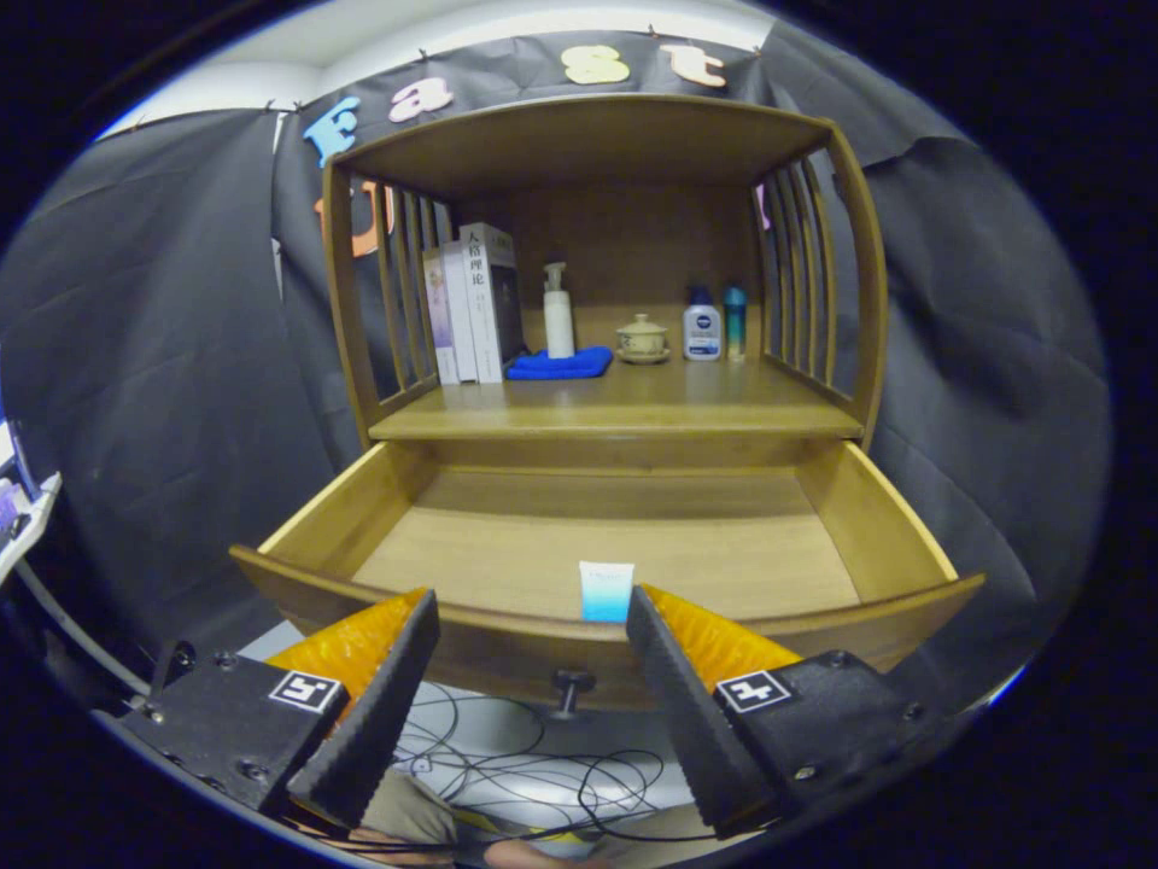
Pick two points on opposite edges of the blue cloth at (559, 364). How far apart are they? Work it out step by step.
Real size ≈ 14.9 cm
Edge pixels: (510, 368), (611, 360)
Size in pixels = √((611 - 510)² + (368 - 360)²) = 101 px
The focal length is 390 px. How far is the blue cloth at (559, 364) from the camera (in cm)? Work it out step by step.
Depth = focal length · real size / size in pixels = 390 · 14.9 / 101 = 57.5 cm
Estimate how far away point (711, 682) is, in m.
0.07
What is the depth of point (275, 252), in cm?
86.4
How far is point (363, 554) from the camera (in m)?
0.35
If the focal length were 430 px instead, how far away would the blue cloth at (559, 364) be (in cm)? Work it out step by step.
Depth = focal length · real size / size in pixels = 430 · 14.9 / 101 = 63.4 cm
